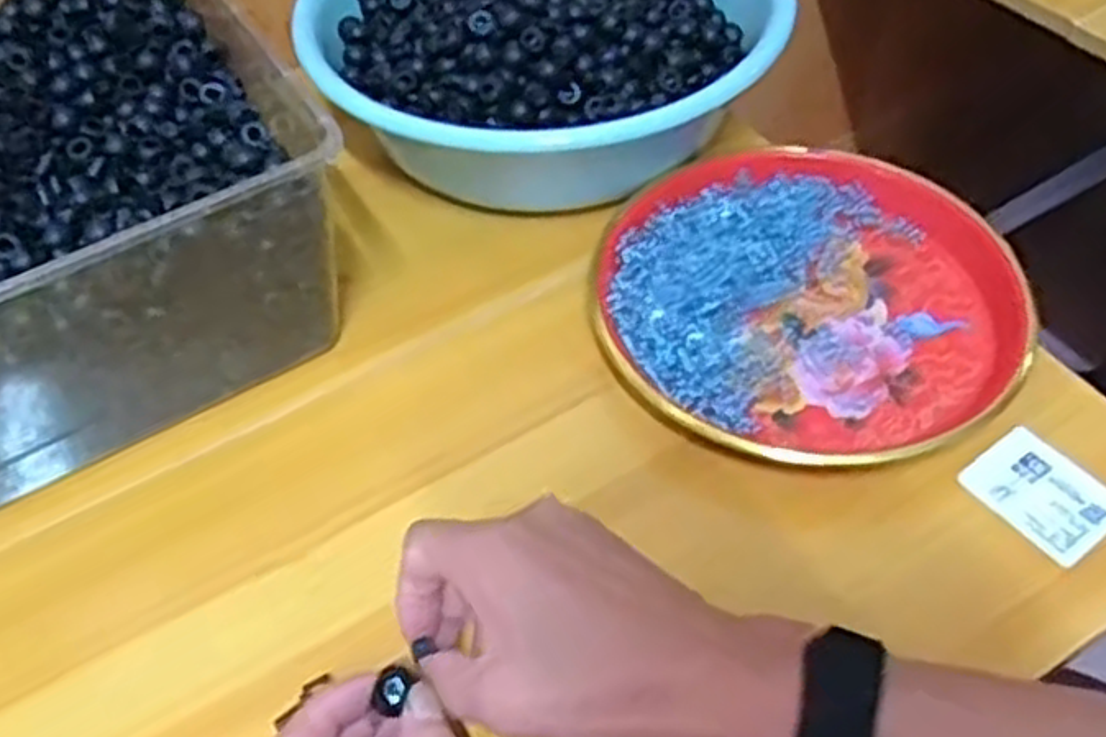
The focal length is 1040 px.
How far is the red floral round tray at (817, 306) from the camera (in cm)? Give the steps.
Edges: (595, 312), (1036, 312)
Actual span ≈ 23.5 cm
Span in the image = 1036 - 595 = 441 px
Depth = focal length * actual span / span in the image = 1040 * 23.5 / 441 = 55.4 cm
